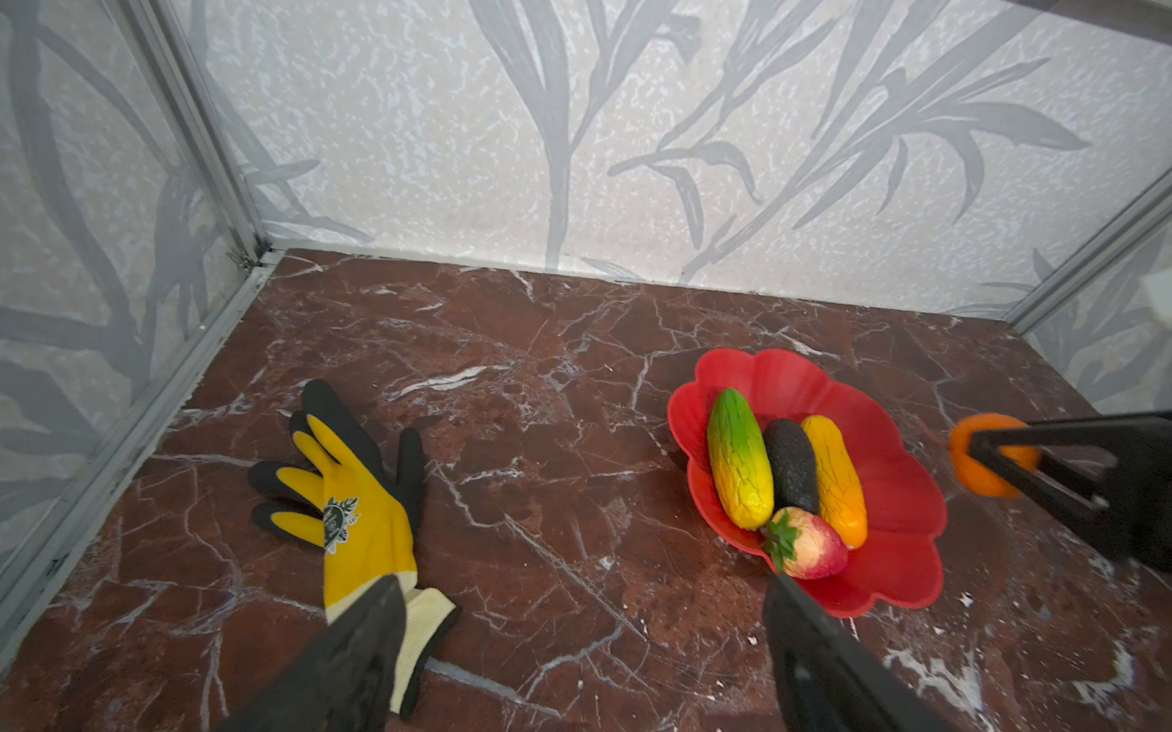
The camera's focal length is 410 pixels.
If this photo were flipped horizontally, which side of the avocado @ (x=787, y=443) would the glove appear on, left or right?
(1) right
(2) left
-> 1
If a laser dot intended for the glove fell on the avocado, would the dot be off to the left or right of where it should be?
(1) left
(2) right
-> 2
